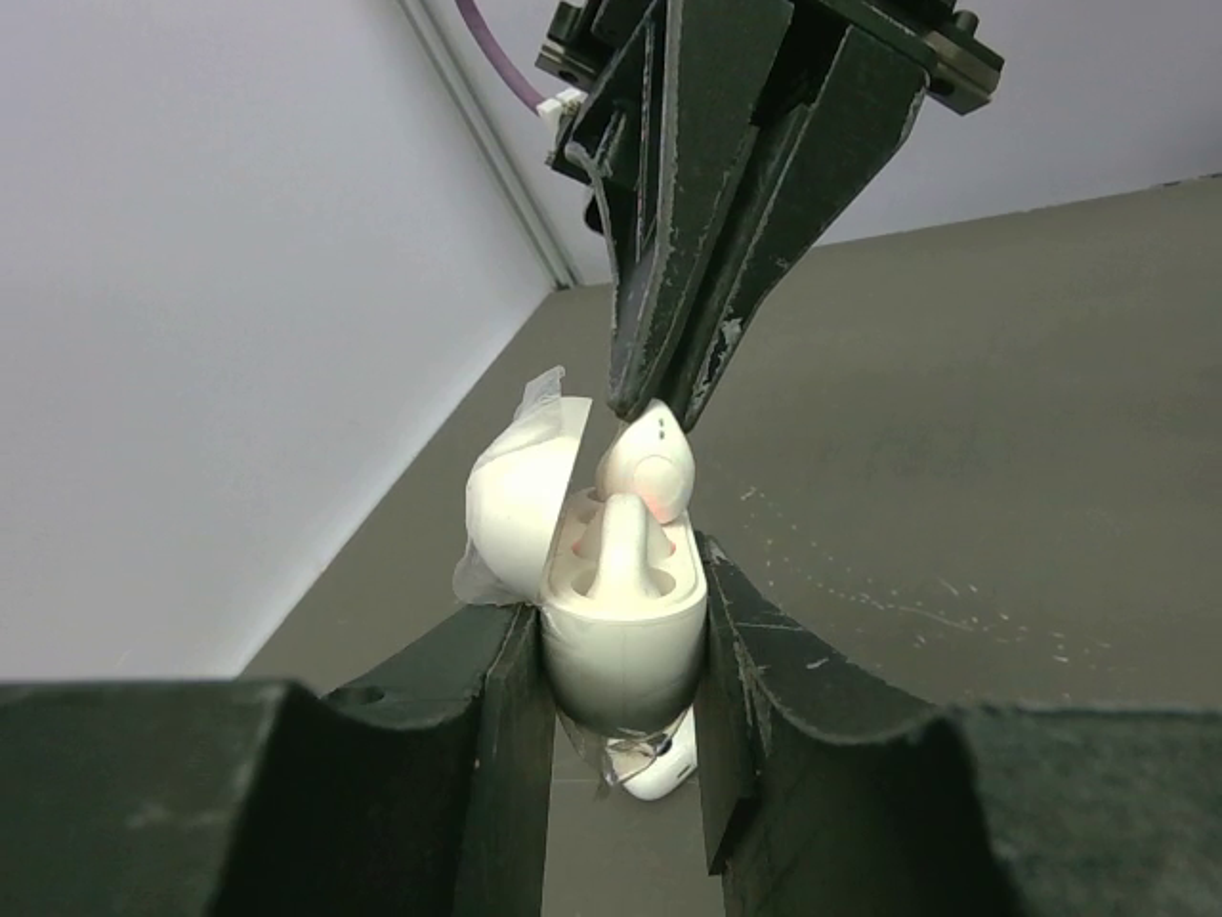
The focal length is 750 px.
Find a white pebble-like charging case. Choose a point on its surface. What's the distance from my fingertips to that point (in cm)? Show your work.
Where the fingertips would meet: at (625, 556), depth ≈ 14.9 cm
White pebble-like charging case: at (613, 577), depth ≈ 10.4 cm
Forward = object depth − fingertip depth = 10.4 − 14.9 = -4.5 cm
Right of the fingertips ≈ -0.2 cm
Down from the fingertips ≈ -0.3 cm
Straight-line distance = √(forward² + right² + down²) = √((-4.5)² + (-0.2)² + (-0.3)²) = 4.5 cm
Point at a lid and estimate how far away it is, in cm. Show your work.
Pixel: (520, 478)
Opposite edges: (469, 474), (563, 500)
Span in pixels = √((563 − 469)² + (500 − 474)²) = 98 px
Real span ≈ 1.4 cm
Distance = focal length × real span / span in pixels = 750 × 1.4 / 98 = 10.7 cm
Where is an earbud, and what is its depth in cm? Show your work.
Pixel: (646, 463)
Opposite edges: (613, 443), (693, 475)
Span in pixels = √((693 − 613)² + (475 − 443)²) = 86 px
Real span ≈ 1.5 cm
Distance = focal length × real span / span in pixels = 750 × 1.5 / 86 = 13.1 cm
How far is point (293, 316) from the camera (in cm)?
69.4
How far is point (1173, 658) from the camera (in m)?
0.322
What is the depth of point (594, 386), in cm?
71.5
